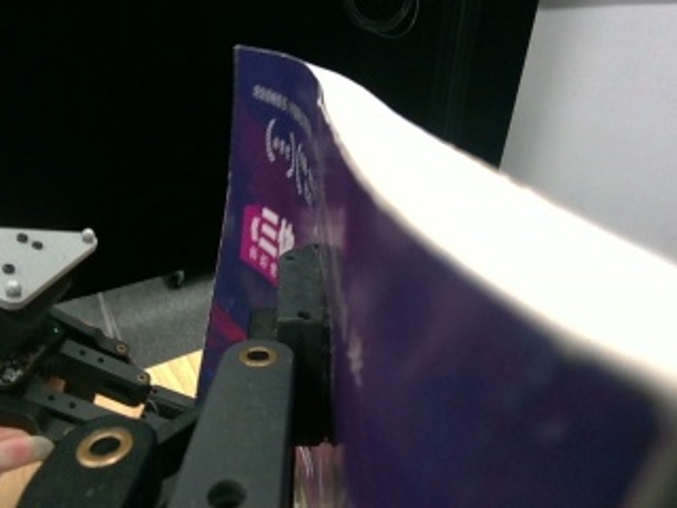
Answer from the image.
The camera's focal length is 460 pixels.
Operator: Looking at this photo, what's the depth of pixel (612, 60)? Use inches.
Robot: It's roughly 52.4 in from the lens.
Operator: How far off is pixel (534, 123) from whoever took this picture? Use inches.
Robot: It's about 61.6 in away.
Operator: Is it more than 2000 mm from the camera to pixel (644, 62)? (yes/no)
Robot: No
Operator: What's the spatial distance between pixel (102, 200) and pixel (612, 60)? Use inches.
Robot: 57.3 in
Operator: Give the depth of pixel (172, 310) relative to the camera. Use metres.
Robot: It's roughly 1.536 m from the lens.
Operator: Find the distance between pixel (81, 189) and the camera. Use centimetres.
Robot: Its depth is about 116.4 cm.
